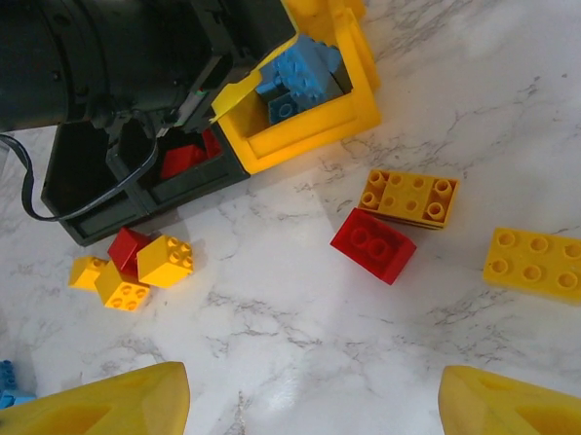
<question>fingertips—the red lego near x=380, y=248 distance?
(A) 0.170 m
(B) 0.280 m</question>
<answer>(A) 0.170 m</answer>
<question>Work out how far left or right the yellow lego near x=529, y=262 is from the claw.
(A) 0.115 m to the right
(B) 0.115 m to the left</question>
<answer>(A) 0.115 m to the right</answer>
<question>from the fingertips, is the yellow bin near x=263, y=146 under 0.2 m away
(A) Yes
(B) No</question>
<answer>(B) No</answer>
<question>How far is the blue lego near x=283, y=107 beyond where the jaws currently end, along the gripper axis?
(A) 0.542 m
(B) 0.277 m
(C) 0.142 m</question>
<answer>(B) 0.277 m</answer>
<question>The blue lego near x=283, y=107: lateral and vertical shift needed to align the TCP?
(A) 0.028 m to the left / 0.035 m up
(B) 0.028 m to the left / 0.035 m down
(C) 0.028 m to the right / 0.035 m up
(D) 0.028 m to the right / 0.035 m down</question>
<answer>(A) 0.028 m to the left / 0.035 m up</answer>
